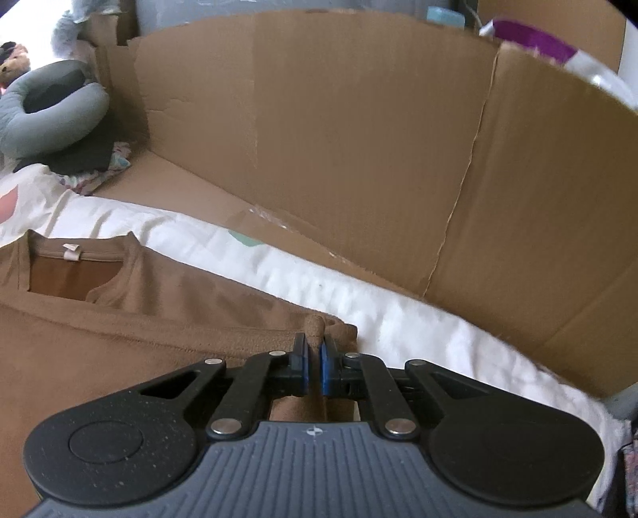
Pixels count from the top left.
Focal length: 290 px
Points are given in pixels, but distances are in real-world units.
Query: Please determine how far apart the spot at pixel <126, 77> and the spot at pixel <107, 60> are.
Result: About 80 mm
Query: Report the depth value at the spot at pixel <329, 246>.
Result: About 286 mm
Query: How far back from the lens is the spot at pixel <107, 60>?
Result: About 338 mm
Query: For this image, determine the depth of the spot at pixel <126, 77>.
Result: About 354 mm
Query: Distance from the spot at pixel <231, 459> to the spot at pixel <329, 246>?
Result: About 250 mm
